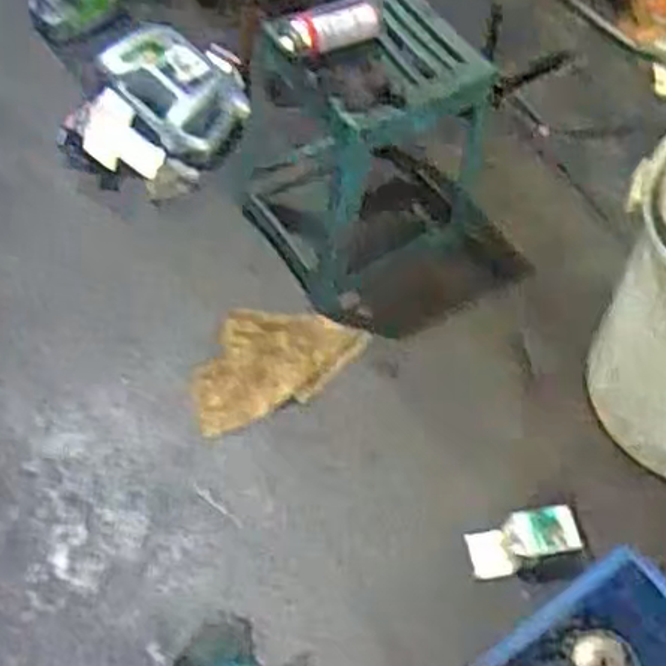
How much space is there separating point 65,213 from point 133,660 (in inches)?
36.35

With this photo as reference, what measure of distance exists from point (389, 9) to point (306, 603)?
0.974 metres

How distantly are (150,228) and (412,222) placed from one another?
0.532 metres

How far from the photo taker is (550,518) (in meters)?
1.555

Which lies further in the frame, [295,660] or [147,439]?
[147,439]

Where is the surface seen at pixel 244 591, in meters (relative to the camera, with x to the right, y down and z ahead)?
(-0.137, 0.404, 1.544)

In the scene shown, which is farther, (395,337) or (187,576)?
(395,337)

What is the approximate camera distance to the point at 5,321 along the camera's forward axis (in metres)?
1.809

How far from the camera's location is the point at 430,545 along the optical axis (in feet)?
5.284

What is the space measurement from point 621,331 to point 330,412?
20.75 inches

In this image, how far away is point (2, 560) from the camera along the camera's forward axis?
5.027 feet

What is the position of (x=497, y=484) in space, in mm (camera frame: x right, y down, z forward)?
(286, 259, 1668)

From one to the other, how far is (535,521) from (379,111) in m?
0.699

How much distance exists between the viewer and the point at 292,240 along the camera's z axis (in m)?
1.882

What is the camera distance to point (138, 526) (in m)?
1.568

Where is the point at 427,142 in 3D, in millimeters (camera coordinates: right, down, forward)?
(188, -378, 1885)

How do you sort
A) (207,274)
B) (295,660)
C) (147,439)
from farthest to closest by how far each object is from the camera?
(207,274) → (147,439) → (295,660)

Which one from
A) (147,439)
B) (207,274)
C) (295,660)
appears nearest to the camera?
(295,660)

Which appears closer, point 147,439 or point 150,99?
point 147,439

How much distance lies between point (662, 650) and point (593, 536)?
305mm

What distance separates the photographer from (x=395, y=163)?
1932mm

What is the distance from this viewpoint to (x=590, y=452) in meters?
1.720

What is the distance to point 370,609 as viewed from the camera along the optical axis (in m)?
1.549
